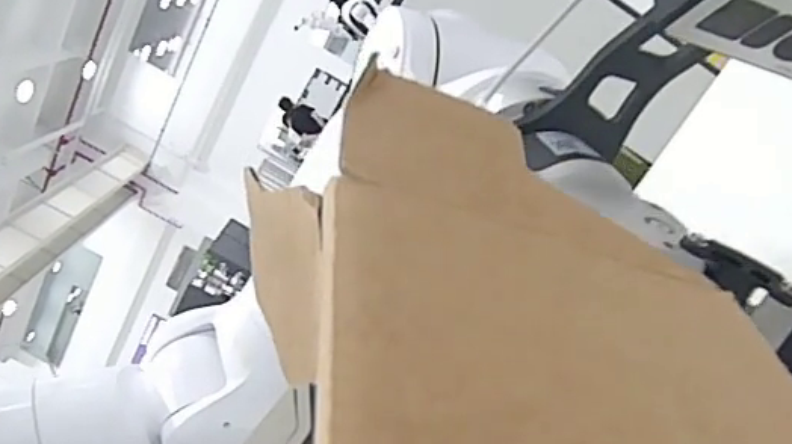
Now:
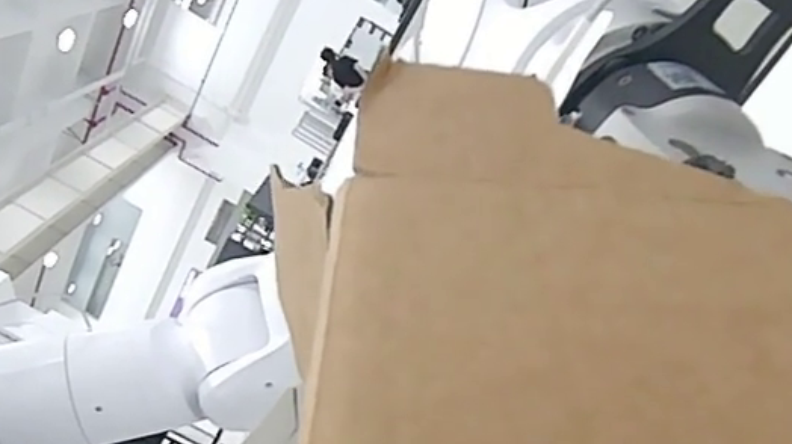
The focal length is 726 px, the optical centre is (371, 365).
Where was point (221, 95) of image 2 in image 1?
[180, 144]
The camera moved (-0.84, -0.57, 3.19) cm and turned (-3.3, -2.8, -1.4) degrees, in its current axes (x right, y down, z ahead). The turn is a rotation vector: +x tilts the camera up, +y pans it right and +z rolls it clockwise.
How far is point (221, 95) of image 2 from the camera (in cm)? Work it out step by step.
Same point in image 1: (180, 144)
Lens distortion: small
With the camera's turn undone = (180, 144) rotated by (3.3, 2.8, 1.4) degrees = (220, 96)
Disparity in x = 220 − 221 = -1 px, too small to triangulate
Depth ≈ 609.2 cm
